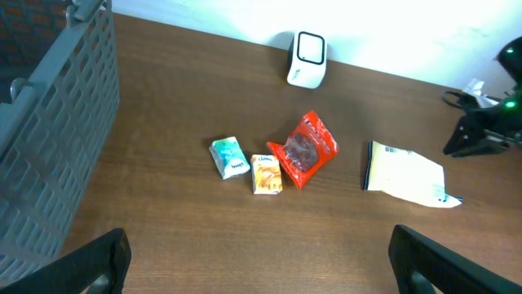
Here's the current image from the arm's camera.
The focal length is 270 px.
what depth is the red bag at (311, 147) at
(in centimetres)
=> I'd say 56 cm.
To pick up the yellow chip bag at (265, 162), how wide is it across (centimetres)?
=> About 5 cm across.
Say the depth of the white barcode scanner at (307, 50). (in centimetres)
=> It's 66 cm away.
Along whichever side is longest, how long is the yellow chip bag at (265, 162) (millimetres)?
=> That's around 74 mm.
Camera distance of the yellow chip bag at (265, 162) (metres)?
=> The camera is 0.51 m from the yellow chip bag at (265, 162).
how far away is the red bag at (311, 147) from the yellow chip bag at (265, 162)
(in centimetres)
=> ~11 cm
